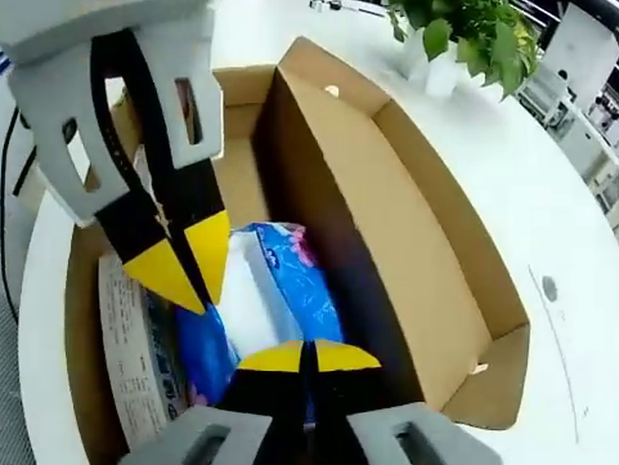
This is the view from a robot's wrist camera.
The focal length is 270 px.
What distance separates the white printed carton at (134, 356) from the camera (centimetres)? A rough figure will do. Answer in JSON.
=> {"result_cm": 10}
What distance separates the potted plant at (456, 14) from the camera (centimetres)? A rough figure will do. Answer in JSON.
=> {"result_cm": 29}
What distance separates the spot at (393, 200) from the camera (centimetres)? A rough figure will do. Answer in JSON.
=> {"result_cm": 20}
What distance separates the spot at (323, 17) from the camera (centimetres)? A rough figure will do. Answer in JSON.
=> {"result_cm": 69}
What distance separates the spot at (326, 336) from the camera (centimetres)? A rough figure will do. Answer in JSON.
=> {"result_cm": 14}
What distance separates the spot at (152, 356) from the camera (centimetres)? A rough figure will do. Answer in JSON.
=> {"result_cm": 11}
